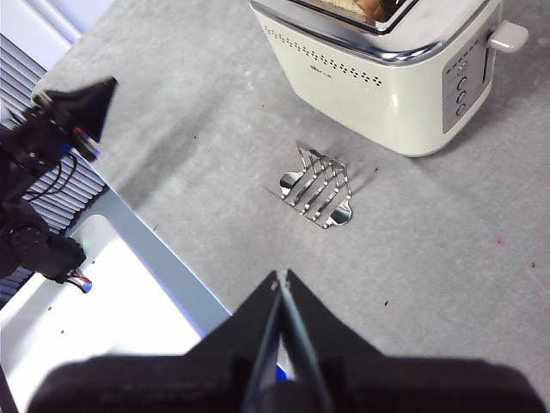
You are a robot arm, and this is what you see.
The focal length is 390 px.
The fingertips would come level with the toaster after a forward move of 9.8 in.
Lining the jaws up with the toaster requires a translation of 4.2 in right and 2.0 in up.
